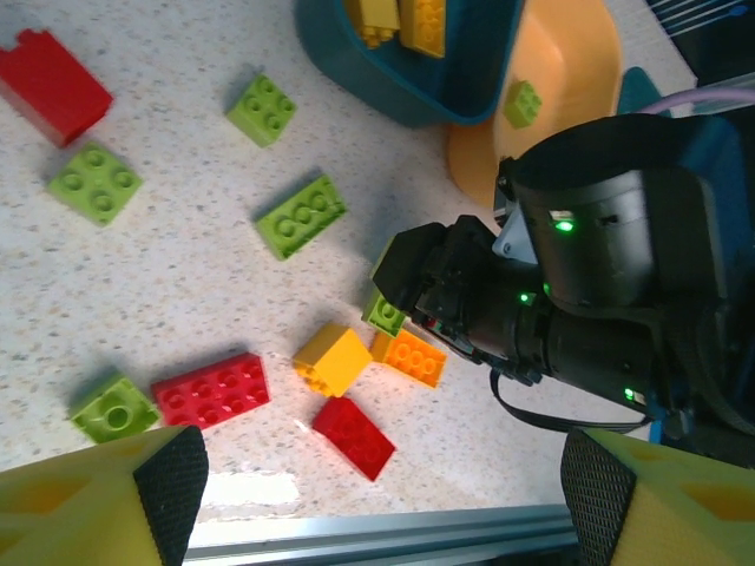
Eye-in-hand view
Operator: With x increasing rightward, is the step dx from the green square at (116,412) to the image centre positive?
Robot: Yes.
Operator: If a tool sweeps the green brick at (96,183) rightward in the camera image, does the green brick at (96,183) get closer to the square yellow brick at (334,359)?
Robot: Yes.
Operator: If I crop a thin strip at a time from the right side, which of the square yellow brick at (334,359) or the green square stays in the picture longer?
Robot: The green square.
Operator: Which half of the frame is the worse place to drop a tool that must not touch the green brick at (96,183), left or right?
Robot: Left.
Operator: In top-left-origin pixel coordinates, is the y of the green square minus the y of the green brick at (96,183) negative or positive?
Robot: Positive.
